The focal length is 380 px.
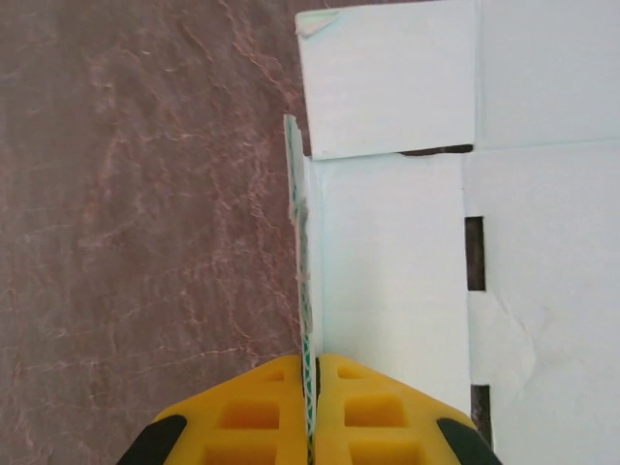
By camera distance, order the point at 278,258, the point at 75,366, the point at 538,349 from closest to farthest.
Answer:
1. the point at 538,349
2. the point at 278,258
3. the point at 75,366

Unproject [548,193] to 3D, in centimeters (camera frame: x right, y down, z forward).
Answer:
(6.5, -1.1, 10.1)

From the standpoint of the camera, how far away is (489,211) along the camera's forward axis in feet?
0.342

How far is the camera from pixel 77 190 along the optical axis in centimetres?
15.4

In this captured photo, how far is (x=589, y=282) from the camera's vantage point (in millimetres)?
97

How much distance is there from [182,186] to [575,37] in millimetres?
129

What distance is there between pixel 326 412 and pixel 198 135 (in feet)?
0.355

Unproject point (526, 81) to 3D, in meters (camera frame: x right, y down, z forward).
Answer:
(0.061, -0.042, 0.103)

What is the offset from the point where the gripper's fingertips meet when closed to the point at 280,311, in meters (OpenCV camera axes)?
(-0.009, -0.009, 0.031)

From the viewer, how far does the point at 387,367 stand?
10.6 centimetres

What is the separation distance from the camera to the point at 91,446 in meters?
0.142

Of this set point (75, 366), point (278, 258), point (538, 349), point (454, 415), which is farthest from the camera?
point (75, 366)

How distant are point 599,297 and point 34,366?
0.197m

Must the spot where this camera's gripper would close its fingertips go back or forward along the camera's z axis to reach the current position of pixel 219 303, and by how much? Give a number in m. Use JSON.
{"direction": "forward", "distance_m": 0.037}

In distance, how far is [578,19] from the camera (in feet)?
0.335

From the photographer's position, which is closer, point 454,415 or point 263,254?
point 454,415

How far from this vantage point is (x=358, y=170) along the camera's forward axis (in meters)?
0.111

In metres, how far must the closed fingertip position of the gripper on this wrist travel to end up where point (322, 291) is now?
0.025

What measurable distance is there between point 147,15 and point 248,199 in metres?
0.089

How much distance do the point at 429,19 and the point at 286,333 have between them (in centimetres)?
10.3

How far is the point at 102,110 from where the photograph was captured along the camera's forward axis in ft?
0.502

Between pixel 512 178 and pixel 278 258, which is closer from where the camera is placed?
pixel 512 178

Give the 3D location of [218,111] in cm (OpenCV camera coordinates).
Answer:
(-3.1, -4.4, 13.7)

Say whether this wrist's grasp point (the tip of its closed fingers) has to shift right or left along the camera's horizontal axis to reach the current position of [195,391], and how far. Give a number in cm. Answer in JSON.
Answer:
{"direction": "left", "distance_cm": 3.9}

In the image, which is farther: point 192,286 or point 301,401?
point 192,286

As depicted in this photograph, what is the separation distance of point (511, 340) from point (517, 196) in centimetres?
3.9

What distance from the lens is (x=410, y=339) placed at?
0.106m
